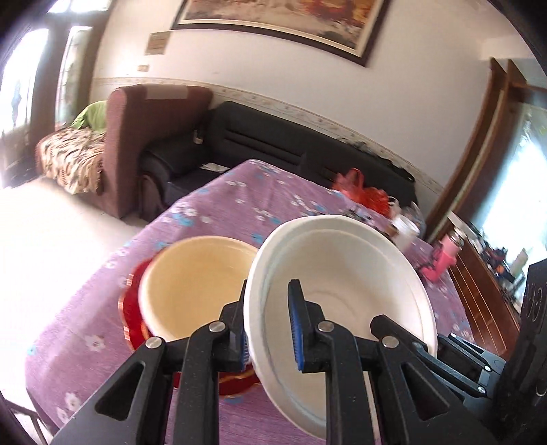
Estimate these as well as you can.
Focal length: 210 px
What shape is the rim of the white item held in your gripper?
Round, like an oval from here

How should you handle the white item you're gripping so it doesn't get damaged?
Grip its edge gently, without squeezing hard

What depth would a depth sensor at the camera report for the cream-coloured round bowl at 194,287, in inches? A rough figure will do. Just the number.
8

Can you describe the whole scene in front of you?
My black gripper is holding a white, bowl-like item over a table with a purple patterned covering. A cream bowl-like item sits on something red on the table, and there are red and pink items towards the far side. Behind the table are dark seating, a maroon armchair with a patterned cloth beside it, and patterned wallpaper with a framed picture.

depth of the spot at pixel 329,91
Use inches. A rough figure will do. Just the number.
55

